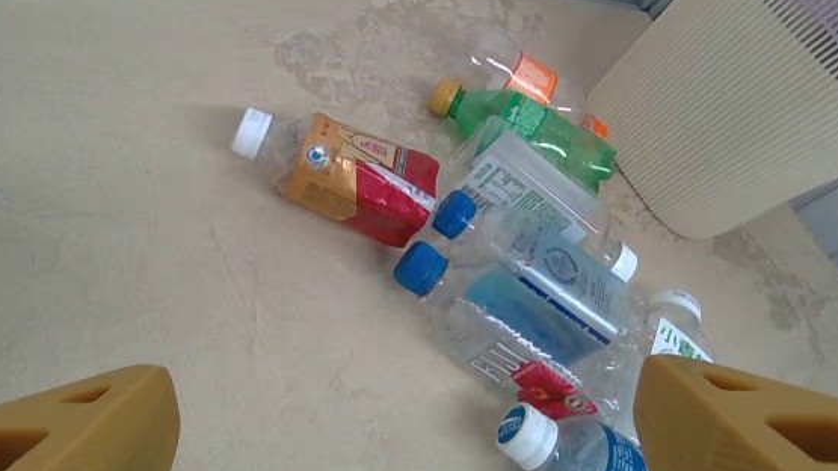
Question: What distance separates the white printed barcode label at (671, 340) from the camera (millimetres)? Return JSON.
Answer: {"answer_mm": 425}

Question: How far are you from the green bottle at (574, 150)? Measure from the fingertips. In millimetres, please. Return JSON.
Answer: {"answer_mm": 418}

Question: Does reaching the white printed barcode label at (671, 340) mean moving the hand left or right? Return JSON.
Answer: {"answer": "right"}

